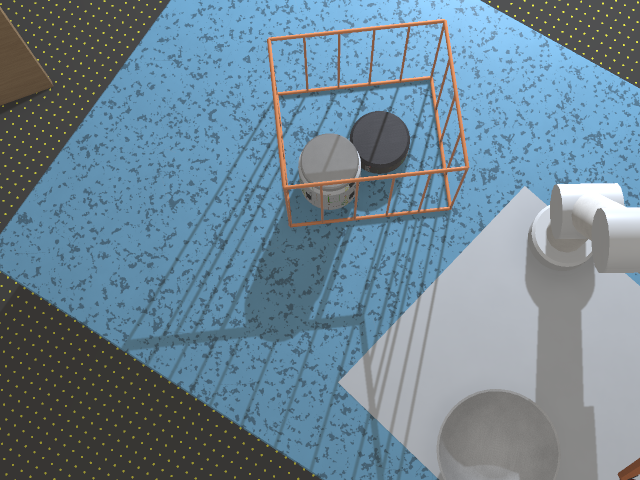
[request] Tell which is farther away: the can at (380, 141) or pixel (22, 145).
[reply] Pixel (22, 145) is more distant.
[request] Distance of pixel (235, 358) relative to pixel (520, 468)?
[reply] I'd say 1.3 feet.
[request] Could you tell me how far apart the bowl at (498, 439) and pixel (0, 310) really are?
[reply] roughly 3.7 feet
[request] Need depth of the jar at (329, 166) from the camera.
[reply] Around 4.3 feet.
[request] For the log: distance between the jar at (329, 166) and the can at (380, 141)?
[reply] I'd say 0.4 feet.
[request] Give me the depth of pixel (61, 296).
[reply] Roughly 4.5 feet.
